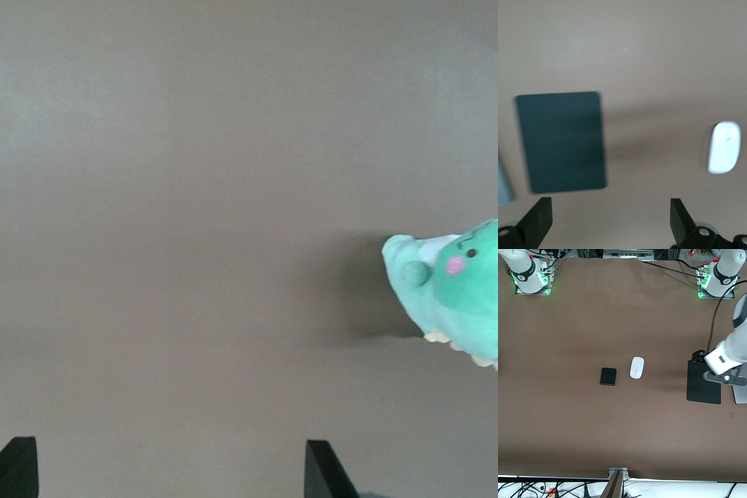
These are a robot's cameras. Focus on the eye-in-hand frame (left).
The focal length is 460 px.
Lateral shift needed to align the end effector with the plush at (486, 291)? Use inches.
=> 9.7 to the right
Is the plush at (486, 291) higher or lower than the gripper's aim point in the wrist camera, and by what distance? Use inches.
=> 1.2 up
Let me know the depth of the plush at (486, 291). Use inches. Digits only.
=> 14.8
